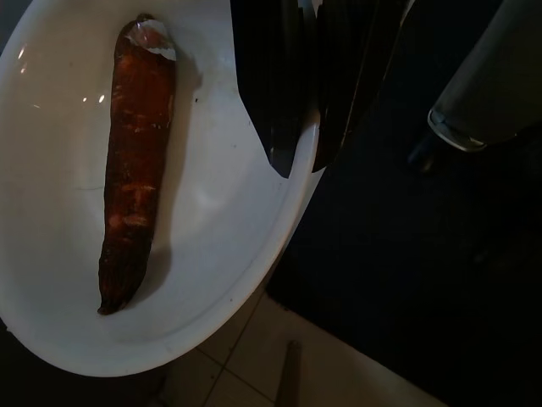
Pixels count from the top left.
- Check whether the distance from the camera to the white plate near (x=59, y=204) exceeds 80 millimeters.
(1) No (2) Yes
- (2)
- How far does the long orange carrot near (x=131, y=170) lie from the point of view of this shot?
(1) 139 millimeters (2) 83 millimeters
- (1)
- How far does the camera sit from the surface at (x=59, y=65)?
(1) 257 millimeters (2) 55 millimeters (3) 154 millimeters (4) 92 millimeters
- (3)
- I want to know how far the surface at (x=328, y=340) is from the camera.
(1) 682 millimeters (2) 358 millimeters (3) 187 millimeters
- (1)
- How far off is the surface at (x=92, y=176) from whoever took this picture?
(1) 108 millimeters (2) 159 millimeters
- (2)
